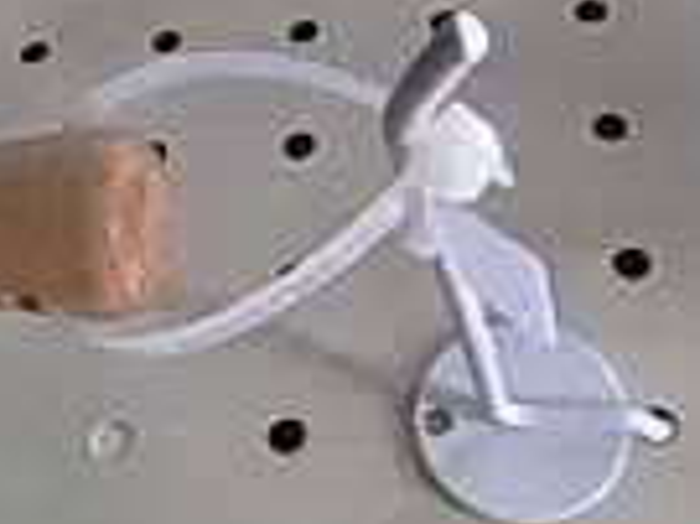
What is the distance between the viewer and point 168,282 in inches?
7.92

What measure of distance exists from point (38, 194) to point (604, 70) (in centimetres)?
13.6

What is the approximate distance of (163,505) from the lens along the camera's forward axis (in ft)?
0.591

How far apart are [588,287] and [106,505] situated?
0.284 ft

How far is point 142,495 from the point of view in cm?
18.1

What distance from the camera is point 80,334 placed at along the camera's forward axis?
197 mm

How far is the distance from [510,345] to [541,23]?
0.073m

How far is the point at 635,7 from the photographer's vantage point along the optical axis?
22.3 centimetres

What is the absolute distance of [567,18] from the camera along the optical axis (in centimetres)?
22.3

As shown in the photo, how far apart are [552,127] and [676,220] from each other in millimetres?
29

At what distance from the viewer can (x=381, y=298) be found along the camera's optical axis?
0.640ft

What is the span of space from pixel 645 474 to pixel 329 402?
1.97 inches

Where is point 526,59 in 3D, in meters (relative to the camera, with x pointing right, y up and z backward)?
(0.034, 0.040, -0.219)

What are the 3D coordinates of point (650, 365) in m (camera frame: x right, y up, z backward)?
(0.048, -0.016, -0.184)

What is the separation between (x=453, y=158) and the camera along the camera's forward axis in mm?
102

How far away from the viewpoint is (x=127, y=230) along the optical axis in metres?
0.110

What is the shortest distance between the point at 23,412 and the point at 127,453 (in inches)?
0.81

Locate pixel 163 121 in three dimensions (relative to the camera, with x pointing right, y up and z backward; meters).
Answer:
(-0.037, 0.028, -0.220)
